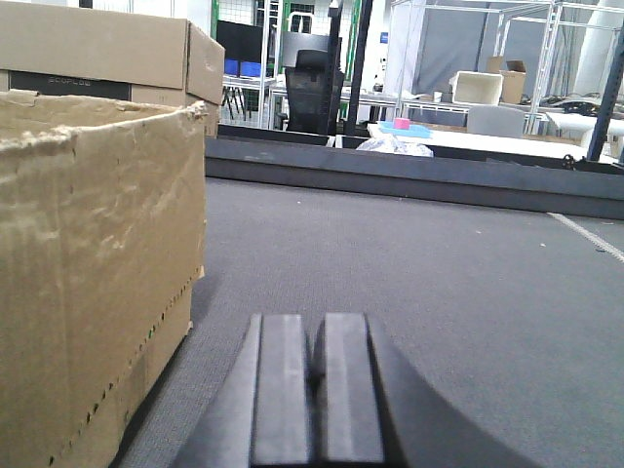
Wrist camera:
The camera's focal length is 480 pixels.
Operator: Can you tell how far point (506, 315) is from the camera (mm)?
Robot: 529 mm
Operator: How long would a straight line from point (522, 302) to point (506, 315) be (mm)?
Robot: 46 mm
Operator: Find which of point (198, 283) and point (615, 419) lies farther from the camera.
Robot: point (198, 283)
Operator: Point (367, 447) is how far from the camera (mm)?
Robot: 74 mm
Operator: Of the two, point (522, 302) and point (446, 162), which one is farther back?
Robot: point (446, 162)
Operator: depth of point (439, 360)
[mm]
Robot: 436 mm
